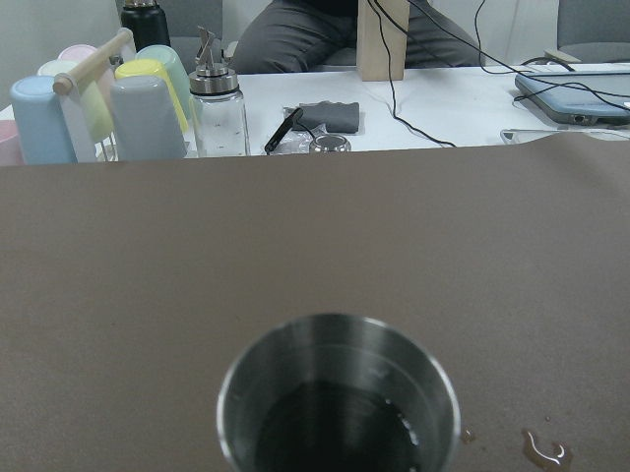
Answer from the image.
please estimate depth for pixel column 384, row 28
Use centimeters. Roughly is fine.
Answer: 96cm
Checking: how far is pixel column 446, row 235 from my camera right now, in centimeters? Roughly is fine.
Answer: 34cm
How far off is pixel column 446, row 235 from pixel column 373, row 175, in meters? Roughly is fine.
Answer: 0.11m
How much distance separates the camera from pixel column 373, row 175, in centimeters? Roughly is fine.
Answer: 42cm
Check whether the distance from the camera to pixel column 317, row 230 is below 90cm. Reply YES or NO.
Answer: YES
